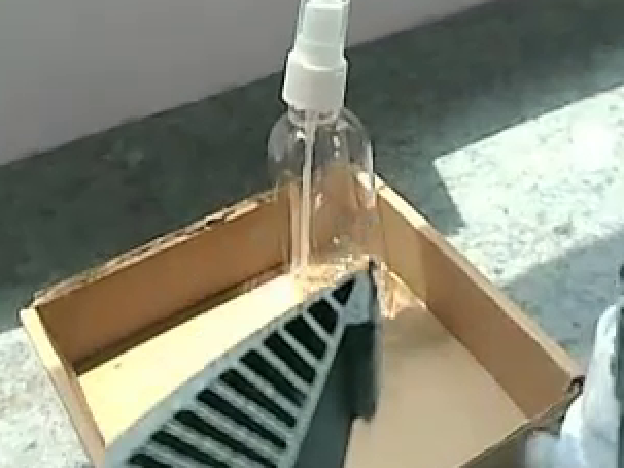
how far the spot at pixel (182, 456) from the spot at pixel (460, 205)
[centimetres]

About 35.9 centimetres.

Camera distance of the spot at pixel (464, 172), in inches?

18.3 inches or so.

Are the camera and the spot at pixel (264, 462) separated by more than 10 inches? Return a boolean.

false

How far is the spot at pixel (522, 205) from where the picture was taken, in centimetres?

About 44.3 centimetres from the camera.

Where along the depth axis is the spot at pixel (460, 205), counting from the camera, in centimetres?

The camera is 44.7 centimetres from the spot at pixel (460, 205).

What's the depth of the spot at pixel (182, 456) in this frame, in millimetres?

The spot at pixel (182, 456) sits about 101 millimetres away.

